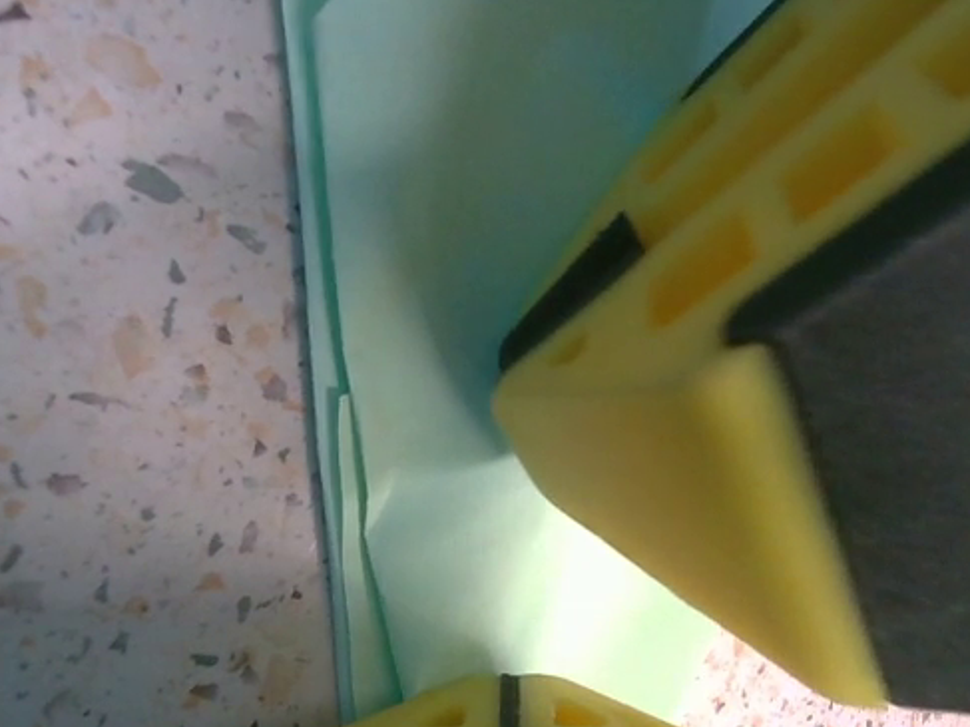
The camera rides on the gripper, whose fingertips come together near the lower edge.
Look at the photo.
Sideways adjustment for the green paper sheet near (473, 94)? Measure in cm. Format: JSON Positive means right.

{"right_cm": -0.5}

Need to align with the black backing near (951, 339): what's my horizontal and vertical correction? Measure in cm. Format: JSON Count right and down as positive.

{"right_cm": 2.3, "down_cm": -5.9}

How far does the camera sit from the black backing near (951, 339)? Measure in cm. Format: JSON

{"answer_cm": 4.1}

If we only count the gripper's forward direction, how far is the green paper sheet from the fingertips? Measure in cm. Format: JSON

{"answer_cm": 3.0}

